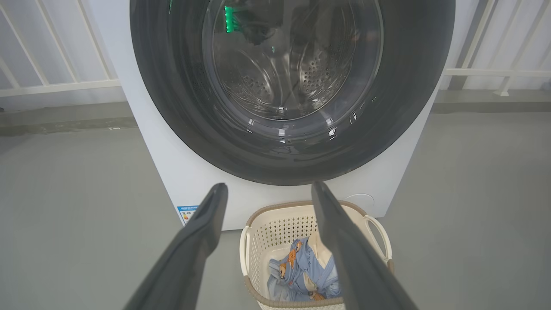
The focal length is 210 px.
Operator: how far the point at <237, 113> from the perforated drum at <314, 73>
Round it.
Robot: 7 inches.
Operator: Tell me the distance from the viewpoint to the perforated drum at <314, 73>. Round it.
Robot: 16 inches.
Operator: Which one is farther, camera-wise: the point at <320, 289> or the point at <172, 38>?
Robot: The point at <320, 289>.
Operator: Distance between the point at <320, 289> and the point at <375, 296> please
Round it.
Robot: 18 inches.
Operator: Next: the point at <237, 113> or the point at <165, 102>, which is closer to the camera?
Robot: The point at <165, 102>.
Operator: What is the direct line distance between the point at <95, 113> and the point at <165, 102>? Round it.
Robot: 39 inches.
